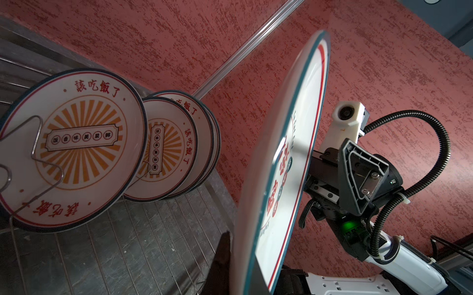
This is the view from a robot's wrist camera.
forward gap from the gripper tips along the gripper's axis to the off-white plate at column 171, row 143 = 22 centimeters
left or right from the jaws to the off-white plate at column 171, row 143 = Left
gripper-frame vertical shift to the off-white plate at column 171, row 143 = Down by 5 centimeters
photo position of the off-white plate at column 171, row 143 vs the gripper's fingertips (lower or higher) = Higher
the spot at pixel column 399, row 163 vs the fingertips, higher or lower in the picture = Higher
